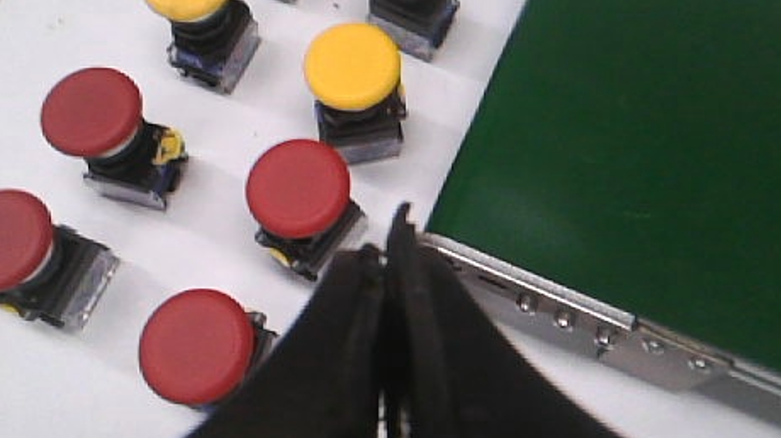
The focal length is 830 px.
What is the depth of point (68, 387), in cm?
34.8
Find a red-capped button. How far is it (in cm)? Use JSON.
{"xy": [196, 352], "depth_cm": 27.9}
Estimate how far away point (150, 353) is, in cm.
28.0
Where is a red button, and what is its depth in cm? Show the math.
Pixel: (297, 184)
Endpoints: (247, 189), (348, 189)
Apparent size = 348 − 247 = 101 px
True size ≈ 3.7 cm
Depth = focal length × true size ÷ apparent size = 830 × 3.7 ÷ 101 = 30.4 cm
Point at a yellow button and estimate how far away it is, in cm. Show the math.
Pixel: (350, 63)
Endpoints: (304, 67), (399, 67)
Apparent size = 399 − 304 = 95 px
True size ≈ 3.7 cm
Depth = focal length × true size ÷ apparent size = 830 × 3.7 ÷ 95 = 32.3 cm
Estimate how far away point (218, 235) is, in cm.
37.4
